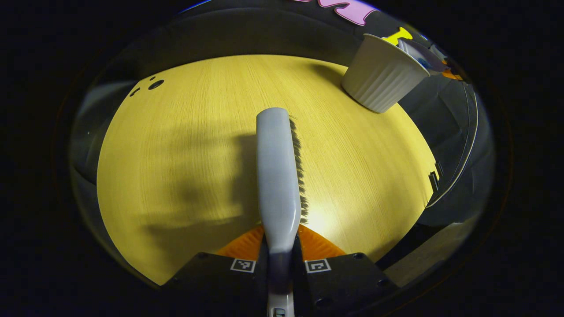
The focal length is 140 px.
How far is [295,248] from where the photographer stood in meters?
0.09

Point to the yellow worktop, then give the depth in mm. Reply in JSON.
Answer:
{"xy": [185, 145], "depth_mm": 184}

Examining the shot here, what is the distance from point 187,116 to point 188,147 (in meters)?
0.07

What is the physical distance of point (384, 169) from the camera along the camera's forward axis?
24.4cm

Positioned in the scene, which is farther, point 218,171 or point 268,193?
point 218,171

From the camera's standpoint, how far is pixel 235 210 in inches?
6.40

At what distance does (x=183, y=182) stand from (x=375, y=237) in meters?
0.34

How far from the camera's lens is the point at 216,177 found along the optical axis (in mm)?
176

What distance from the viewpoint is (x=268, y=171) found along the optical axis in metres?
0.12

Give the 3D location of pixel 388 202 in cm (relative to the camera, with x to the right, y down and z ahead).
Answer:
(21.9, 9.7, 21.4)

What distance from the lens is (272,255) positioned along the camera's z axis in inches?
3.39

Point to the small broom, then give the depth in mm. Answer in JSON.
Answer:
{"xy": [277, 176], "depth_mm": 119}

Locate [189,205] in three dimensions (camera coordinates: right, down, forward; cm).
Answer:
(-12.3, 7.0, 15.2)

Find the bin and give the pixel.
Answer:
[381, 75]

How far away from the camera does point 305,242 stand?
0.308 feet

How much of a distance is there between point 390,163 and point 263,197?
0.31m

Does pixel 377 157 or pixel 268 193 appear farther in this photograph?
pixel 377 157

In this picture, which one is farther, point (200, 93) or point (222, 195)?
point (200, 93)

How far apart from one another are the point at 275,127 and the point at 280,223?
9.9 centimetres

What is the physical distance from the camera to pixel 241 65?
0.988ft
